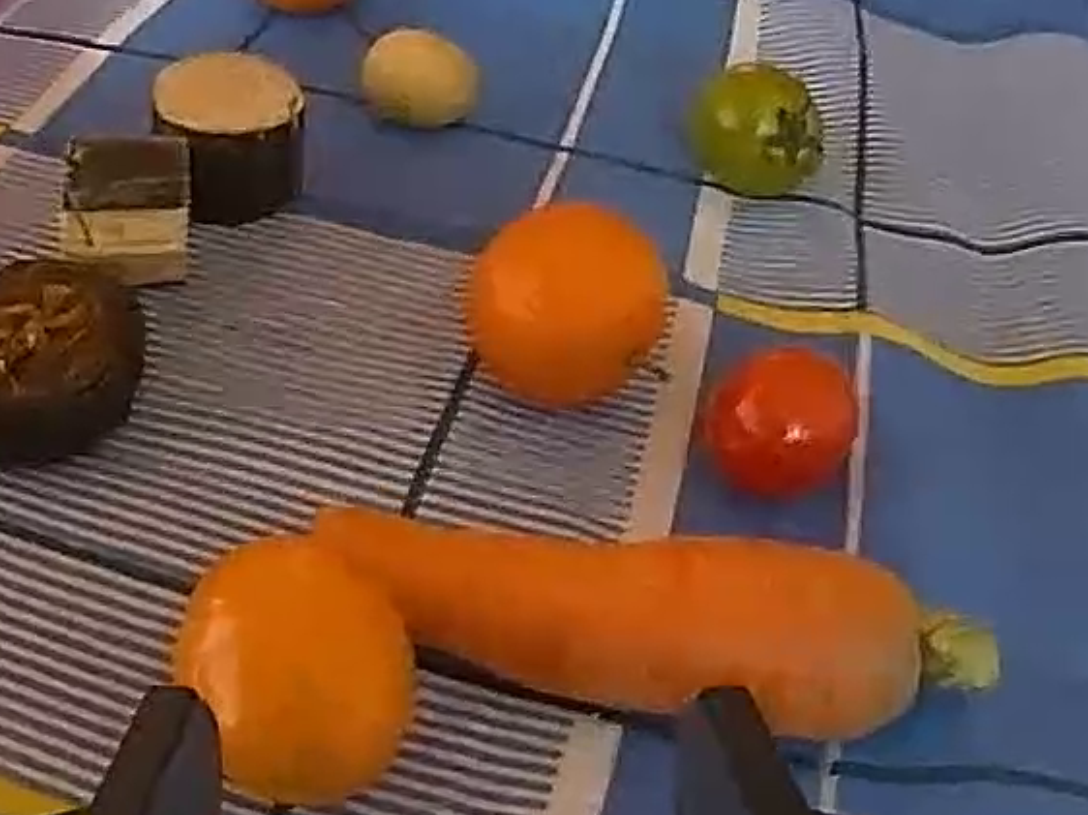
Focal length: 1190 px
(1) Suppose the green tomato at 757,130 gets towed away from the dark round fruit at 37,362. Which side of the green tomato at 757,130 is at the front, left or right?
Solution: right
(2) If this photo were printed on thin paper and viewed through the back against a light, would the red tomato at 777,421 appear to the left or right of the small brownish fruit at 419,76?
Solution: left
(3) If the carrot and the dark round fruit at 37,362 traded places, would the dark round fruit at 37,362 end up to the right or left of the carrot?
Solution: right
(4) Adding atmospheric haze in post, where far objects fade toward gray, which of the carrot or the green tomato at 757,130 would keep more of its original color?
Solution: the carrot
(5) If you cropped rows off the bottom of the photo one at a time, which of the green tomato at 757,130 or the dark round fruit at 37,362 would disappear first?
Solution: the dark round fruit
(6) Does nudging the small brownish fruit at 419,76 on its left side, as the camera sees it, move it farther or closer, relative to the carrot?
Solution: closer
